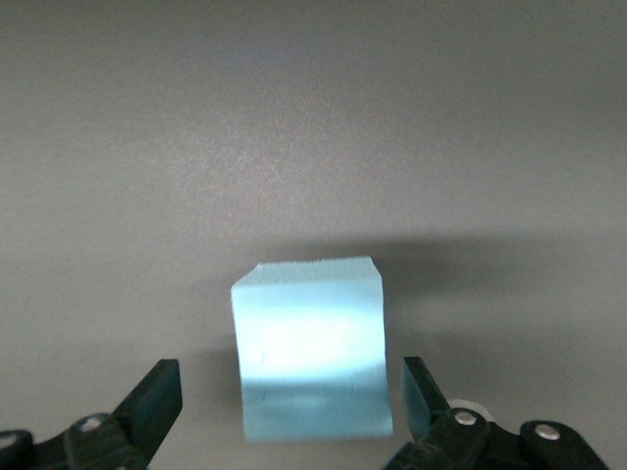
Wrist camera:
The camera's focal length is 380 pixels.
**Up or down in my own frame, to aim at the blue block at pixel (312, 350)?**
Up.

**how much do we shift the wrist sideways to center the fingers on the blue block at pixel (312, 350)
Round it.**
Right 0.01 metres.

